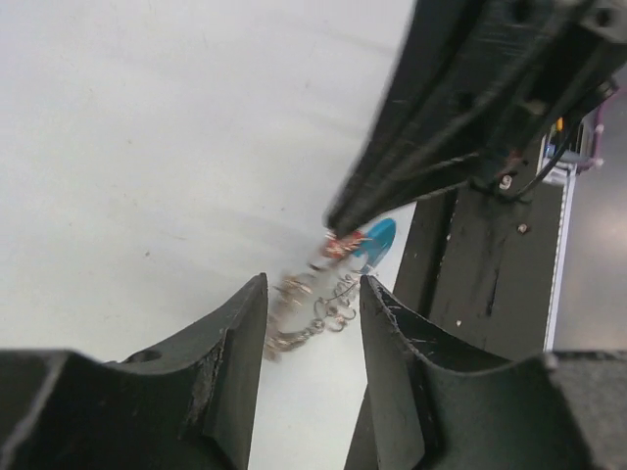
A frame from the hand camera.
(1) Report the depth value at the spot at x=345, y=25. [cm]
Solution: It's about 49.8 cm away.
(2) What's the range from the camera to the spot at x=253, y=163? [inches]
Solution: Looks like 16.7 in.
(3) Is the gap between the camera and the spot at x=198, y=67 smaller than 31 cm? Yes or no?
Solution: no
